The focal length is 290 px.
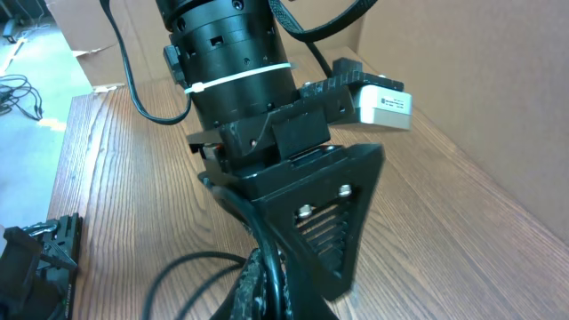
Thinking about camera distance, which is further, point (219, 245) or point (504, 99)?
point (504, 99)

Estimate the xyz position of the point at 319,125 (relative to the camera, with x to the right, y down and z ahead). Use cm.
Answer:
(1.6, -1.4, 12.7)

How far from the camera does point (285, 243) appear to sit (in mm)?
115

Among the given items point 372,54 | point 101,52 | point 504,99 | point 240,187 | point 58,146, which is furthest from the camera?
point 58,146

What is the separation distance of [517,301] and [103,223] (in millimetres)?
654

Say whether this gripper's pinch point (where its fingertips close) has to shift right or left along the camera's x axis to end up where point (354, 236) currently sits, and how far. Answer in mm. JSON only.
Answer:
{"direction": "right", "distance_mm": 35}

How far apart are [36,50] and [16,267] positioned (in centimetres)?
333.1

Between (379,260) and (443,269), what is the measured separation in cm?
9.6

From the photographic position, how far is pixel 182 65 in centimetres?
14.3

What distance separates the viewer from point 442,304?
0.405m

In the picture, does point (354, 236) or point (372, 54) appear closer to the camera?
point (354, 236)

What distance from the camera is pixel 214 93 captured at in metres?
0.136

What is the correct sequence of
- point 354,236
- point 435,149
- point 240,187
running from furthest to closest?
point 435,149, point 354,236, point 240,187

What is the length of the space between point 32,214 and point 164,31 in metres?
1.411

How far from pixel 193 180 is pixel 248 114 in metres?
0.451

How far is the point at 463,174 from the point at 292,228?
57.4 cm

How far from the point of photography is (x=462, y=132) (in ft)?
1.986

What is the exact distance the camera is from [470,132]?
0.587 m

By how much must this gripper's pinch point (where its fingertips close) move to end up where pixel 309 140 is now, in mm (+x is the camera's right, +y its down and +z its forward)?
(12, -42, 30)

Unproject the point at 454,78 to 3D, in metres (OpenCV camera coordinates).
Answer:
(0.359, -0.166, 0.596)

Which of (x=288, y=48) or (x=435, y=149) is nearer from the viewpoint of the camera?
(x=435, y=149)

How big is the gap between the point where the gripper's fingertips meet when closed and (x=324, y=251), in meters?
0.044

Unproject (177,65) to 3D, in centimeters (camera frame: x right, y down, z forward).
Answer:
(-5.2, -4.6, 14.2)

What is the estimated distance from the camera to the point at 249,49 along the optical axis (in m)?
0.134

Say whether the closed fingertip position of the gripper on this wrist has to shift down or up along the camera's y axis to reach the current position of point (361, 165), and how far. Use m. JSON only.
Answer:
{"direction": "up", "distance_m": 0.032}

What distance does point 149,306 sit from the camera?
15.85 inches

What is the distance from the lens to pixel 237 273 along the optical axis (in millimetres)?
434
